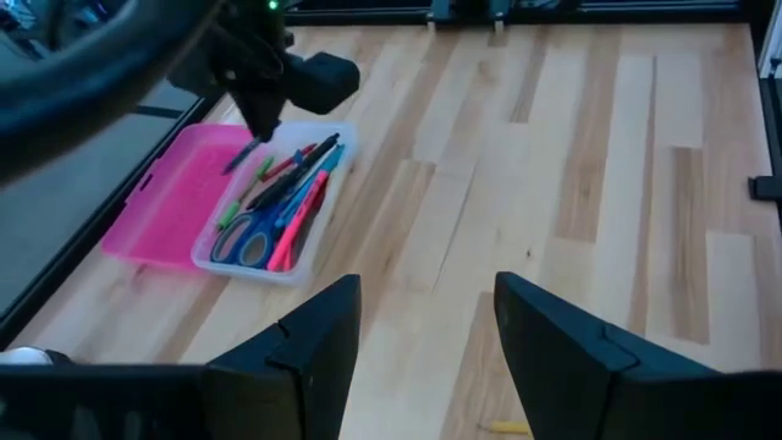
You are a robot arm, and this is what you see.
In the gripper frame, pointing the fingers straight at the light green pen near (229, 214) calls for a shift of 0.200m left and 0.089m down.
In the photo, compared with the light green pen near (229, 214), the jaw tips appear lower.
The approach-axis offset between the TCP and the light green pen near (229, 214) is 0.331m.
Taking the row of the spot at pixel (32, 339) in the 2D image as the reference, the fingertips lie above it.
